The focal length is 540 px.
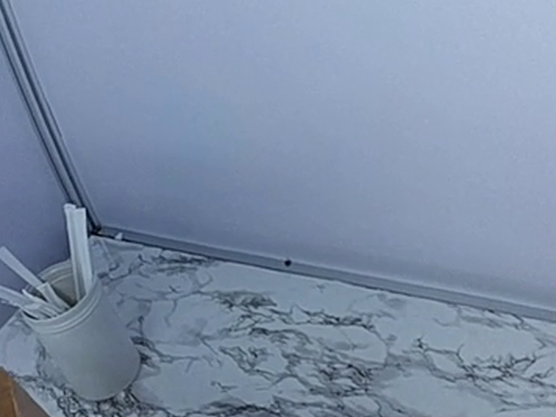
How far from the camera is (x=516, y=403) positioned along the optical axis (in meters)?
0.526

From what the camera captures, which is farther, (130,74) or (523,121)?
(130,74)

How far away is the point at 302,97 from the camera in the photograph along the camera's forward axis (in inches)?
25.63

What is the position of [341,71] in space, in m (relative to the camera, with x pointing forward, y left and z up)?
(0.605, -0.072, 0.158)

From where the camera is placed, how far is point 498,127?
54.8 centimetres

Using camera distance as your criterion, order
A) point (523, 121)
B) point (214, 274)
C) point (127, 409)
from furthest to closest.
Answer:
1. point (214, 274)
2. point (127, 409)
3. point (523, 121)

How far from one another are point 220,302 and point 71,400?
0.836ft

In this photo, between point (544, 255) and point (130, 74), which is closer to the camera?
point (544, 255)

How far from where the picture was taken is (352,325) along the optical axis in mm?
678

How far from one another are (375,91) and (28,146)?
0.637 metres

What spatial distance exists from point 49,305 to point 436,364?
459mm

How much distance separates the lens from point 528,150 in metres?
0.544

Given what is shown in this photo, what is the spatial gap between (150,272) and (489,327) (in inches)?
20.68

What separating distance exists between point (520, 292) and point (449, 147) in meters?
0.223

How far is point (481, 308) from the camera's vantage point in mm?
653

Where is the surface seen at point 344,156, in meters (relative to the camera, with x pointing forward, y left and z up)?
(0.670, -0.083, 0.065)

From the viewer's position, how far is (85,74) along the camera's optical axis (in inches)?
31.71

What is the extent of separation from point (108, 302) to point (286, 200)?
11.18 inches

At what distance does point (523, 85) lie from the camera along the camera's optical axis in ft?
1.662

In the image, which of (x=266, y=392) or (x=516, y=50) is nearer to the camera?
(x=516, y=50)

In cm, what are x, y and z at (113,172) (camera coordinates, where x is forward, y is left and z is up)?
(91.5, 28.8, 6.6)

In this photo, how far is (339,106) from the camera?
0.633 meters

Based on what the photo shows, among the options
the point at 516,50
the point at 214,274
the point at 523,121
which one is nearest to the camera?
the point at 516,50
